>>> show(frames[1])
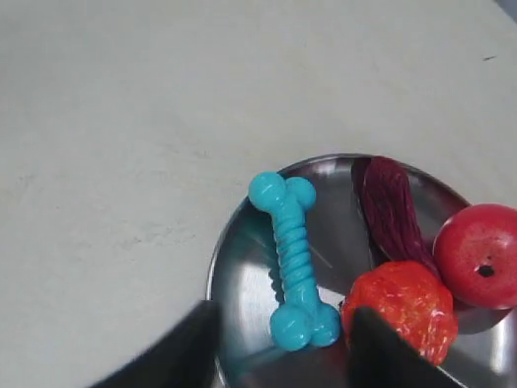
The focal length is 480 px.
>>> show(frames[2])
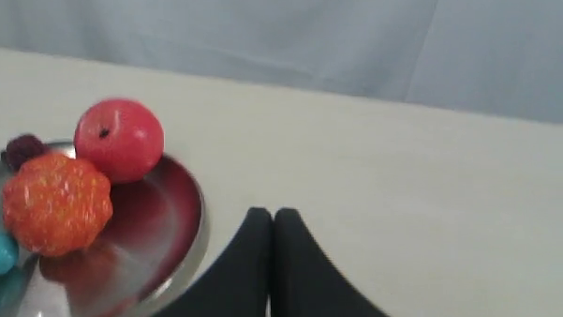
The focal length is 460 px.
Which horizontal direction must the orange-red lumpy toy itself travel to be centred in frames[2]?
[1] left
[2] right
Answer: [2]
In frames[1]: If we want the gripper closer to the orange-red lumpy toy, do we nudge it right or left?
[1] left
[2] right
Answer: [2]
